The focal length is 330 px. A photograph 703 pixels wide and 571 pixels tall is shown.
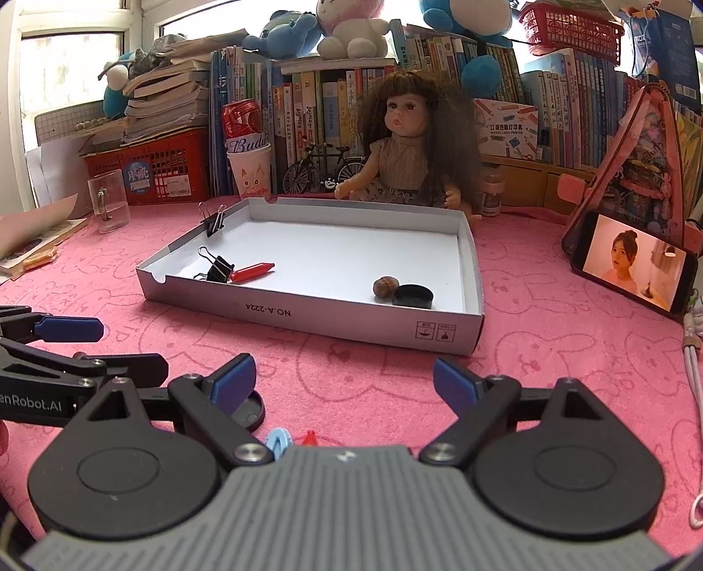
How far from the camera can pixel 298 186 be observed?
0.57 metres

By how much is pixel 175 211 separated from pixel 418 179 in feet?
1.44

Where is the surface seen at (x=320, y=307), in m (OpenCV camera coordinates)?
(-0.019, 0.019, 0.225)

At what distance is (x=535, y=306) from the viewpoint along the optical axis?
10.59 inches

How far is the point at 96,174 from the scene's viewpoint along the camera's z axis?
0.61 metres

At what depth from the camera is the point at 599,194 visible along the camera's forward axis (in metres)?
0.30

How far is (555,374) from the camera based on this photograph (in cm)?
19.6

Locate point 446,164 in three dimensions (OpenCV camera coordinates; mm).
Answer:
(138, -162, 424)

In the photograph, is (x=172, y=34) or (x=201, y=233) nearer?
(x=201, y=233)

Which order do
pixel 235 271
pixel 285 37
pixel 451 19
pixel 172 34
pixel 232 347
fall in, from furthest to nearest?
pixel 172 34, pixel 285 37, pixel 451 19, pixel 235 271, pixel 232 347

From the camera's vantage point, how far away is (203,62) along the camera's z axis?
0.49 metres

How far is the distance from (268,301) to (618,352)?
29.4cm

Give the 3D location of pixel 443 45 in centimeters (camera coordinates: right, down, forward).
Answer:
(17.2, -42.6, 46.4)

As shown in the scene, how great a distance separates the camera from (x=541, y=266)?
0.34m

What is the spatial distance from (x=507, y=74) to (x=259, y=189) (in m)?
0.50

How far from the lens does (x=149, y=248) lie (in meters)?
0.40

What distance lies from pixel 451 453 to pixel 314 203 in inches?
16.16

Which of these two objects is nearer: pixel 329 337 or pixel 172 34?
pixel 329 337

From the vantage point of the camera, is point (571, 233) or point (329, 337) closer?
point (329, 337)

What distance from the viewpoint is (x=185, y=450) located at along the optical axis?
5.2 cm

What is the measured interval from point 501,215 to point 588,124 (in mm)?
272

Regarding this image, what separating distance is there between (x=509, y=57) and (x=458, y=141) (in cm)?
26.3

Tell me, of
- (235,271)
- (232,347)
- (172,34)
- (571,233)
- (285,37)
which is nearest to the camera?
(232,347)
